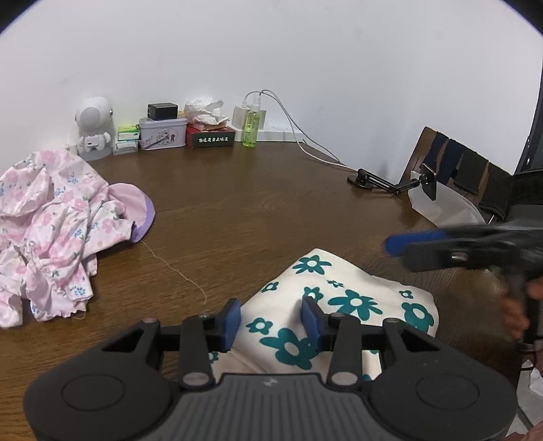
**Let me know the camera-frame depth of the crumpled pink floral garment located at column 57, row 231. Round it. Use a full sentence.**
Seen from the camera, the crumpled pink floral garment located at column 57, row 231 lies at a depth of 0.17 m.

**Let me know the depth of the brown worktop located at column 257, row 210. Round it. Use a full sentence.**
Seen from the camera, the brown worktop located at column 257, row 210 lies at a depth of 0.34 m.

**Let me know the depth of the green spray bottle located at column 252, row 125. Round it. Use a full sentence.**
Seen from the camera, the green spray bottle located at column 252, row 125 lies at a depth of 0.55 m.

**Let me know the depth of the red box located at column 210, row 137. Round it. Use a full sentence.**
Seen from the camera, the red box located at column 210, row 137 lies at a depth of 0.51 m.

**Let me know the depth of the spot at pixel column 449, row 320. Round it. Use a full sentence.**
Seen from the camera, the spot at pixel column 449, row 320 lies at a depth of 0.24 m.

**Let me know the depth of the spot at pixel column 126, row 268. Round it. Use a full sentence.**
Seen from the camera, the spot at pixel column 126, row 268 lies at a depth of 0.22 m.

